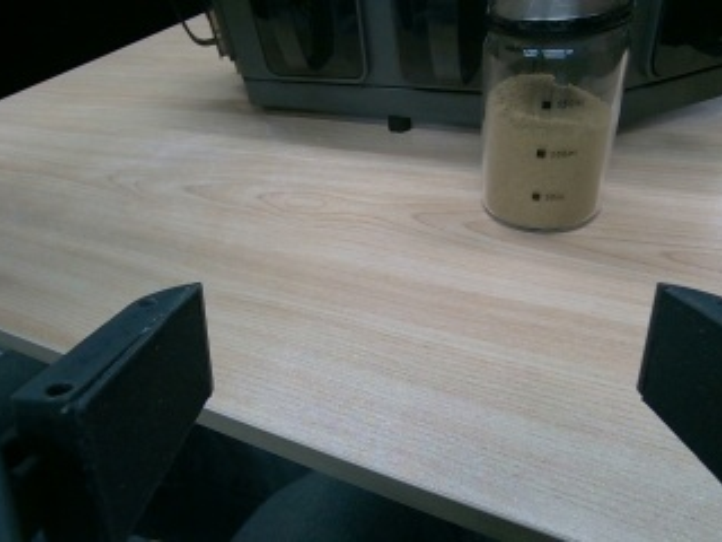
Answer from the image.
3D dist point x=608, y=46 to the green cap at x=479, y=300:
not in view
depth of the brown jar:
18.9 cm
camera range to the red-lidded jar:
not visible
camera-nearest of point x=312, y=396 and point x=580, y=439:
point x=580, y=439
